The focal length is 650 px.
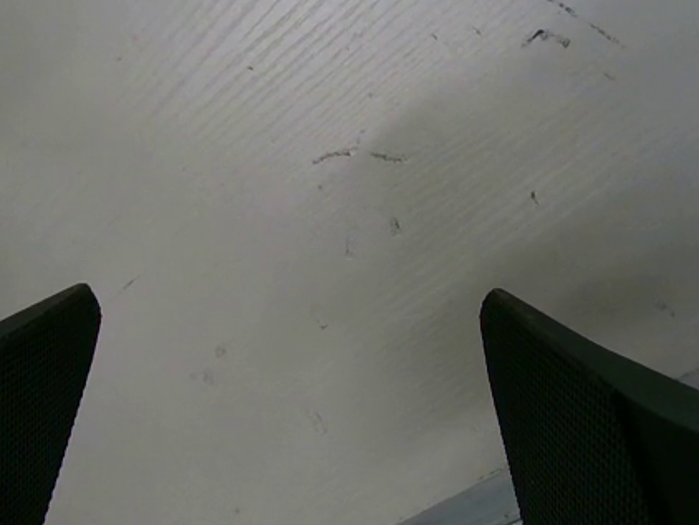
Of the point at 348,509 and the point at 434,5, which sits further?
the point at 348,509

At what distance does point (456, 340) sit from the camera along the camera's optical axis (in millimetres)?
253

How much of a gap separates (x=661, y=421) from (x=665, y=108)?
162 millimetres

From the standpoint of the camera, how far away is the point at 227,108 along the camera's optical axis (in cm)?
25.0

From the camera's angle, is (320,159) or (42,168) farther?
(42,168)

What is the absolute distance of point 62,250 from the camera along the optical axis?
29.1cm

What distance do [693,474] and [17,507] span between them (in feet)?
0.339

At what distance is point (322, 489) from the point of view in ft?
0.947

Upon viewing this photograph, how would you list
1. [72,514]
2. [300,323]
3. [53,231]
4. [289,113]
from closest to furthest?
[289,113] < [300,323] < [53,231] < [72,514]

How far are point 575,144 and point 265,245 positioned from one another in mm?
122

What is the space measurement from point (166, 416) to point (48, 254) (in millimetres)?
93

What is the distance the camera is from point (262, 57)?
9.48 inches

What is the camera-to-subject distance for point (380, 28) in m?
0.227

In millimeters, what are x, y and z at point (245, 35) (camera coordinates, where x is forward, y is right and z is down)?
(240, -39, -86)

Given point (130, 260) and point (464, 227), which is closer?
point (464, 227)

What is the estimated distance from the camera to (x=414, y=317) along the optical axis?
255mm

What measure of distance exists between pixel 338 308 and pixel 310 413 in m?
0.050

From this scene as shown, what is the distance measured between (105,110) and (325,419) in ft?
0.526

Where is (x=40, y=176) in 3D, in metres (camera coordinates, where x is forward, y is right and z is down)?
(0.282, -0.139, -0.039)

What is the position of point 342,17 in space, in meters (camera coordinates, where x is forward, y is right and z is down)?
(0.229, -0.003, -0.088)

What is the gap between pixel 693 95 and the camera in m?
0.208

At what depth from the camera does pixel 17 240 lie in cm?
29.6

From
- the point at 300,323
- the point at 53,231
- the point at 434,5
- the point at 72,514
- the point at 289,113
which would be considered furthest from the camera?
the point at 72,514
